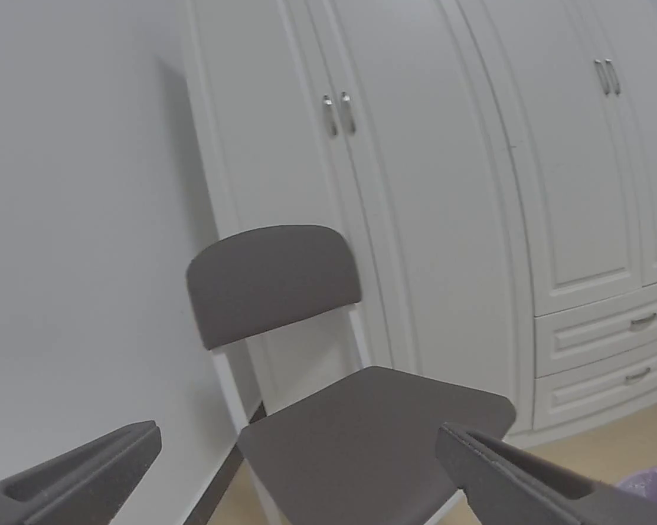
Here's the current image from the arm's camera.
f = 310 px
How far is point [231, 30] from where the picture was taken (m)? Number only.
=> 0.732
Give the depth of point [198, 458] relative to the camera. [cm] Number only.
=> 77.1
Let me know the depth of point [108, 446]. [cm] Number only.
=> 6.2
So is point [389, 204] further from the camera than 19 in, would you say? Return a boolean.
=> true
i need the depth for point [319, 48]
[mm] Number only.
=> 717
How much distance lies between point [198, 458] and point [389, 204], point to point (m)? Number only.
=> 0.919
